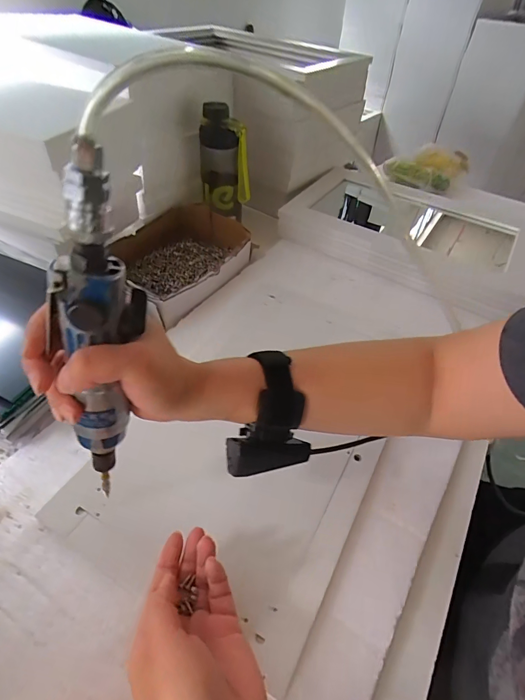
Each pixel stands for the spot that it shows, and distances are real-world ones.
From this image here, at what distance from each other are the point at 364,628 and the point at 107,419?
27.1 centimetres

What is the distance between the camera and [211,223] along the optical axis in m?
0.714

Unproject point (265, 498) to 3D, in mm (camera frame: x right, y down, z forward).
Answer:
(3, 143, 374)

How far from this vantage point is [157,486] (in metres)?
0.373

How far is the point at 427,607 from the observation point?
1.158ft

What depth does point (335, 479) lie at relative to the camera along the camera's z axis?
400 millimetres

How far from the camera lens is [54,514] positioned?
0.363 m

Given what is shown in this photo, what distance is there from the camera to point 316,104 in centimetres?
77.8

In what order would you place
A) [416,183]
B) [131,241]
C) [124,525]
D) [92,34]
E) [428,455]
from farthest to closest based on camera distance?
[416,183] → [92,34] → [131,241] → [428,455] → [124,525]

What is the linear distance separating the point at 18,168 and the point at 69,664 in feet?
1.642

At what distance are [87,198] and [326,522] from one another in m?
0.335

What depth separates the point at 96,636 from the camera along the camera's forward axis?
1.005ft

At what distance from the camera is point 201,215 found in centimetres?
71.2

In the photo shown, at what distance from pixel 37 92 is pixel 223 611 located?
0.695 meters

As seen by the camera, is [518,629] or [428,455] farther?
[428,455]

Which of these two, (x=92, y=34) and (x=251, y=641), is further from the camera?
(x=92, y=34)

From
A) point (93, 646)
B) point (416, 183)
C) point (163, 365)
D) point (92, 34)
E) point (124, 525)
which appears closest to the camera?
point (163, 365)

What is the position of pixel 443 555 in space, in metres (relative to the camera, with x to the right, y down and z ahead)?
(0.179, 0.203, 0.384)

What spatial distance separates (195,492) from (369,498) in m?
0.177

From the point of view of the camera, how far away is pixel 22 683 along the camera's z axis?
0.287 m

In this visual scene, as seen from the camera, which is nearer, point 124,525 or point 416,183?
point 124,525

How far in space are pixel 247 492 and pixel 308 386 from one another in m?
0.138

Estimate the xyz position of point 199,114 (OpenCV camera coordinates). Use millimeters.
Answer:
(-102, -384, 633)
